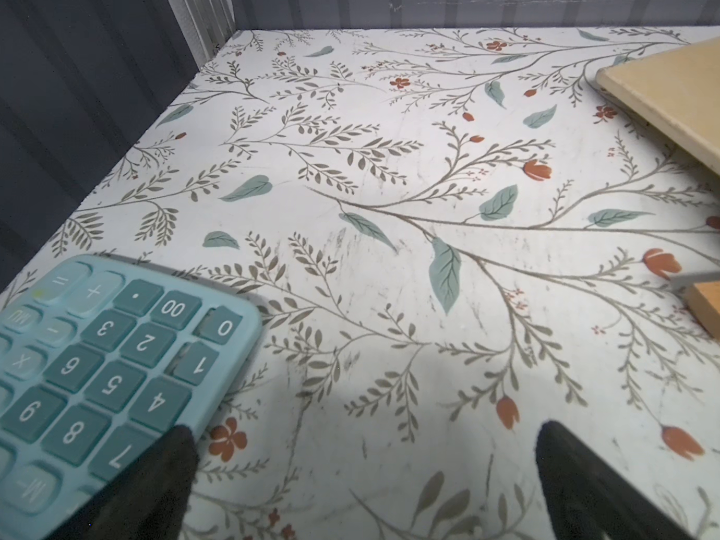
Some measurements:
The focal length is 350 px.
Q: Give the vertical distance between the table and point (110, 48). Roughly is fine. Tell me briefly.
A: It's 3 cm up.
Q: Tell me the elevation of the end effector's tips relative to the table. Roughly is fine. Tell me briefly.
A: I'd estimate 4 cm.
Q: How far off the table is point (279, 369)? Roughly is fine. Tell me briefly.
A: It's 0 cm up.
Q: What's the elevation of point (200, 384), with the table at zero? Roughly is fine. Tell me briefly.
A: It's 2 cm up.
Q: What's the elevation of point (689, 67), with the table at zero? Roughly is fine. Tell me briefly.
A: It's 2 cm up.
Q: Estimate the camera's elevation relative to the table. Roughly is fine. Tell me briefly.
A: The camera is at 14 cm.
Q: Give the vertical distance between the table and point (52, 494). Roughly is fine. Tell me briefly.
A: It's 2 cm up.
